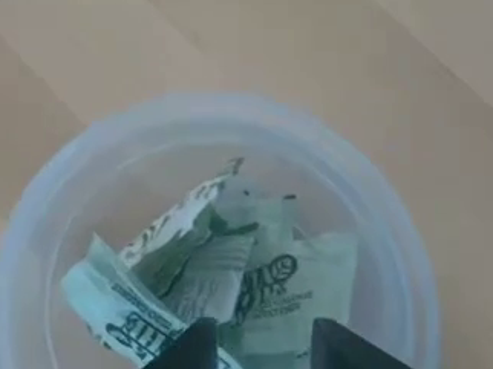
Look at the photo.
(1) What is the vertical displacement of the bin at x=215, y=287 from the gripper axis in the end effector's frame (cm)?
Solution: 0.4 up
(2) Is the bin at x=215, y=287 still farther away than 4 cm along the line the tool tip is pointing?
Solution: No
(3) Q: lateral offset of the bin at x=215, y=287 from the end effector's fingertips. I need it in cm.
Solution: 1.0 to the left
